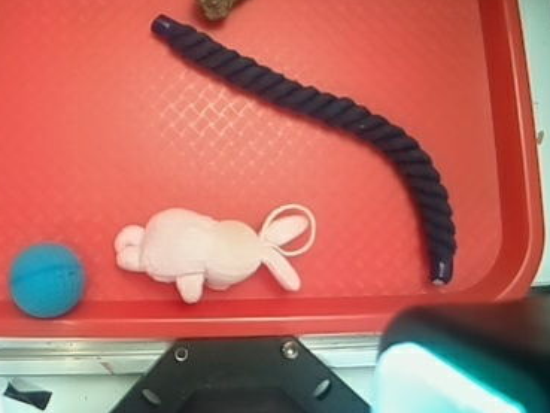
Which one is less deep in the scene, the spot at 501,200 or the red tray seen at 11,84?
the red tray seen at 11,84
Please tell me the depth of the spot at 504,257 as seen from the camera.
roughly 0.306m
Guess how far the spot at 292,349 is from the lens.
roughly 0.272m
